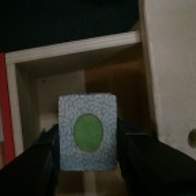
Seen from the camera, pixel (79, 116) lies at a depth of 13.0 centimeters.
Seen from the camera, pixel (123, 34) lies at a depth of 15.8 centimeters.
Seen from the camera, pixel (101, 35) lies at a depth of 25.2 centimeters.
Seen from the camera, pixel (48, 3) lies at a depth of 24.2 centimeters.
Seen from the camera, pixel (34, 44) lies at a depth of 23.8 centimeters.
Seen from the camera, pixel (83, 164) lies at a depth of 12.9 centimeters.
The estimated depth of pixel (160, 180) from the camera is 8.1 centimeters.
